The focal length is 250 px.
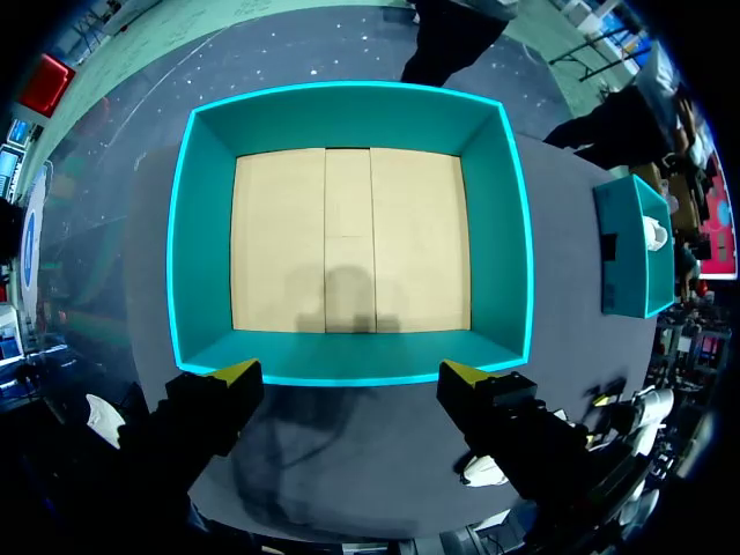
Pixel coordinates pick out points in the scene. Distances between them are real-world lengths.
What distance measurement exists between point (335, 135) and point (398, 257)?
0.628ft

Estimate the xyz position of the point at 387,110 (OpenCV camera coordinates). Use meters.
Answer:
(0.031, -0.197, 0.240)

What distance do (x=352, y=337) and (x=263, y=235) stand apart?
189 mm

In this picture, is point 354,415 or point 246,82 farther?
point 246,82

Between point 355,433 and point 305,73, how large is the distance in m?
1.377

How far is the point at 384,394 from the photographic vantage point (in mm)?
341

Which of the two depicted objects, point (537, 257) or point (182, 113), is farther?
point (182, 113)

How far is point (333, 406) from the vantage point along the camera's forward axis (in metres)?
0.339

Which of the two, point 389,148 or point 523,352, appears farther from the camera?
point 389,148

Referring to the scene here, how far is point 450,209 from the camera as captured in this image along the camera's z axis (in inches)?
13.24

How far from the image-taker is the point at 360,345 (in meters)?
0.283

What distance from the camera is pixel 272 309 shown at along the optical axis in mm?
328

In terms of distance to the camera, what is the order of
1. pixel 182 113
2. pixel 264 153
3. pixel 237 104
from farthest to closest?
1. pixel 182 113
2. pixel 264 153
3. pixel 237 104

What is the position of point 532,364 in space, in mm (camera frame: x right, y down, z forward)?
(317, 164, 352)

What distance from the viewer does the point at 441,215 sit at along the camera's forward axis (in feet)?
1.102

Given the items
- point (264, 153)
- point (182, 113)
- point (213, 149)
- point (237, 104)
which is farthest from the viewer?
point (182, 113)

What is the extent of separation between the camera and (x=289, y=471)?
33.7 cm

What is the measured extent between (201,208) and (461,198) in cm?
36.0

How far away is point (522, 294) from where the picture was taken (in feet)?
0.708

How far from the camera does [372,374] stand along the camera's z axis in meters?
0.208

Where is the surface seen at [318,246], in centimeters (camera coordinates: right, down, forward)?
(-5.9, -4.1, 33.0)

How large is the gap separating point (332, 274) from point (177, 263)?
19.9 cm
